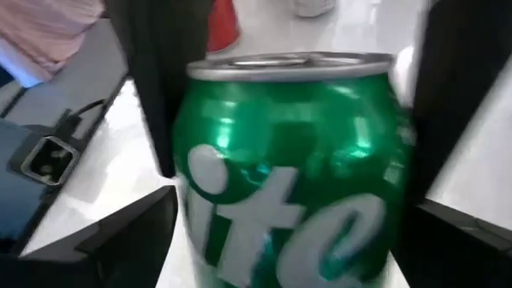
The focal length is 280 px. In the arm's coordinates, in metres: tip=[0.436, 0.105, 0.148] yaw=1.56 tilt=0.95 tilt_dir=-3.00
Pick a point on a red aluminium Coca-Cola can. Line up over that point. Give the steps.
Red aluminium Coca-Cola can: at (223, 24)
Where the gripper would land: (275, 200)
Offset right in the image: about -0.064 m
Offset up in the image: about 0.280 m
Image right, in the arm's axes = (cos(yaw), sin(yaw)) = (cos(1.56), sin(1.56)) = (0.011, 1.000)
Image up, in the arm's axes = (-sin(yaw), cos(yaw)) = (-1.000, 0.011)
Move = offset right * image right + offset up * image up = -0.064 * (0.011, 1.000) + 0.280 * (-1.000, 0.011) = (-0.281, -0.061) m
Goal = tip + move = (0.436, 0.105) + (-0.281, -0.061) = (0.155, 0.044) m
Distance to move = sqrt((-0.281)^2 + (-0.061)^2) = 0.288 m
Lined up already (within 0.02 m)? 0.288 >= 0.02, so no
